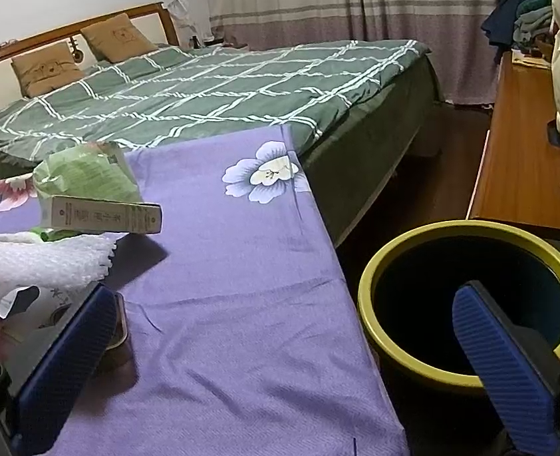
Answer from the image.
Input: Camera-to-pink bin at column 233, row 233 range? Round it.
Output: can't see any pink bin
Input: Quick check: how far is the bin at column 417, row 292 from the spot at pixel column 346, row 14? Round it.
Output: ~3.0 meters
Input: Looking at this photo, what's the depth of the spot at pixel column 246, row 341? Round it.
Output: ~0.3 meters
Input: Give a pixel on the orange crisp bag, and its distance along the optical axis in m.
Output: not in the image
